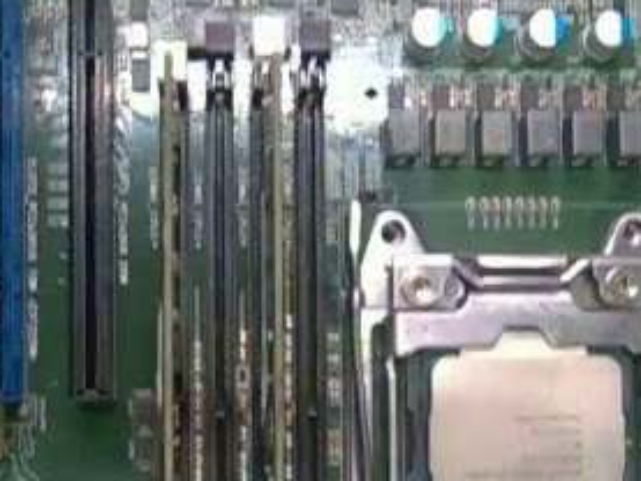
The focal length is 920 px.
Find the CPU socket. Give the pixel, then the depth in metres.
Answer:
[526, 440], 0.203 metres

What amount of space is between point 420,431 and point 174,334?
5.8 centimetres

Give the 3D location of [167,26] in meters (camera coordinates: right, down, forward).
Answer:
(-0.035, -0.049, 0.212)

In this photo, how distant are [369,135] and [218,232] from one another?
0.135 ft

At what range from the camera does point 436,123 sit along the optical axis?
20.9 cm

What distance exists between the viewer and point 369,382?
0.205m

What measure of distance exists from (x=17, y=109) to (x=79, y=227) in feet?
0.099

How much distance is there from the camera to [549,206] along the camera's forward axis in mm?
217

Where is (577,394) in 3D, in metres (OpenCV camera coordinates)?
(0.057, 0.034, 0.206)

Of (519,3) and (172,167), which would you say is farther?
(519,3)

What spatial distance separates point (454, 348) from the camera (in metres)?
0.205

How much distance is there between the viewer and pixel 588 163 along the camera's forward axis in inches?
8.60

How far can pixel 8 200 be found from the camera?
0.647 feet

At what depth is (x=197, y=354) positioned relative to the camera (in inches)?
7.98

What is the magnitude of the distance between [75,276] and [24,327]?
1.7 centimetres

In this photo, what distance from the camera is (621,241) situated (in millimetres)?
217
